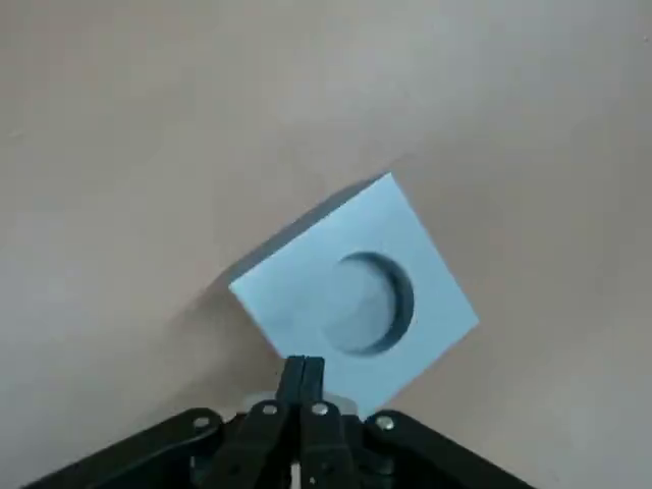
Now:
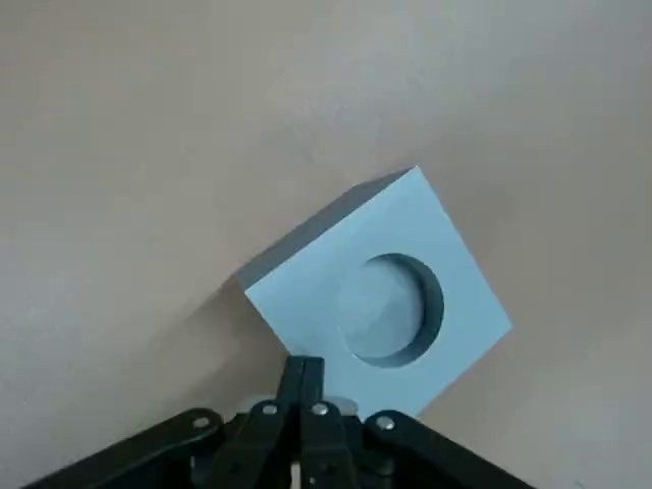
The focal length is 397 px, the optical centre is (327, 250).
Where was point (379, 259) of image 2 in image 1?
[355, 257]
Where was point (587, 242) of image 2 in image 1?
[557, 244]
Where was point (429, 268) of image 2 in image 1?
[400, 265]
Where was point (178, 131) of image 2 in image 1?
[170, 141]
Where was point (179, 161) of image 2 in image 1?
[171, 169]
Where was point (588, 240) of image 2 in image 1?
[558, 242]
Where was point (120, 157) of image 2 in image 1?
[116, 165]
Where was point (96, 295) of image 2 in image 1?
[92, 295]
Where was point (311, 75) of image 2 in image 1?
[294, 89]
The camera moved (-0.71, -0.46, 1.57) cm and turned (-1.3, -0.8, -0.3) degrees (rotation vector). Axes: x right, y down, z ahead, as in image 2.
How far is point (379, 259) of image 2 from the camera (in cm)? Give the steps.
Match in image 1: (355, 257)
Lens distortion: small
Corrected for the turn = (355, 257) rotated by (1.3, 0.8, 0.3) degrees = (361, 248)
Disparity in x = 361 − 379 = -18 px
Pixels from centre = 361 − 327 = 34 px
Depth = (focal length × move right − pixels from centre × move ahead) ÷ disparity = (397 × (-0.71) − 34 × 1.57) ÷ (-18) = (-281.87 − 53.38) ÷ (-18) = -335.25 ÷ (-18) = 18.6 cm
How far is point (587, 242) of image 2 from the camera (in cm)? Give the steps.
Match in image 1: (557, 244)
Lens distortion: small
Corrected for the turn = (557, 244) rotated by (1.3, 0.8, 0.3) degrees = (565, 236)
Disparity in x = 565 − 587 = -22 px
Pixels from centre = 565 − 327 = 238 px
Depth = (focal length × move right − pixels from centre × move ahead) ÷ disparity = (397 × (-0.71) − 238 × 1.57) ÷ (-22) = (-281.87 − 373.66) ÷ (-22) = -655.53 ÷ (-22) = 29.8 cm
